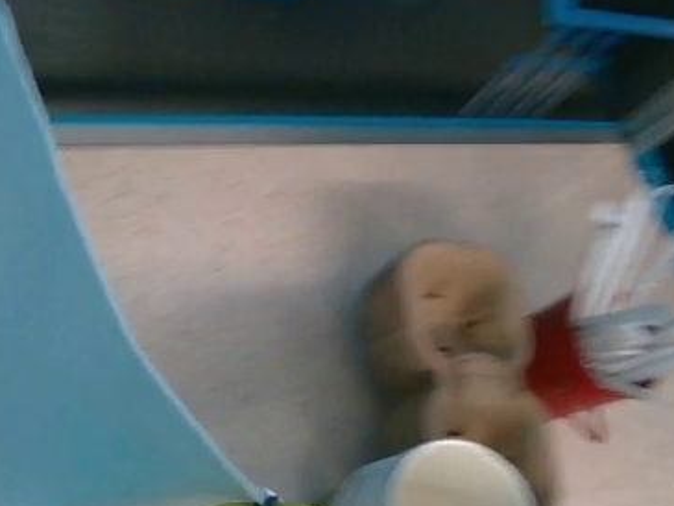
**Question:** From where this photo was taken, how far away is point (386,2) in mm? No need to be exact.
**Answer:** Approximately 593 mm

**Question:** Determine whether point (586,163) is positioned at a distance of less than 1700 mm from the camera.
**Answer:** Yes

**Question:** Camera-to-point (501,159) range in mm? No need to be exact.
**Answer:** Approximately 800 mm

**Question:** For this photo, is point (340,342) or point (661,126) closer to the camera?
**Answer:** Point (340,342)

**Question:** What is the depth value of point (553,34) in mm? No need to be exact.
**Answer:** Approximately 718 mm

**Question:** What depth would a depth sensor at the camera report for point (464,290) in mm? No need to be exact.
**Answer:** Approximately 585 mm

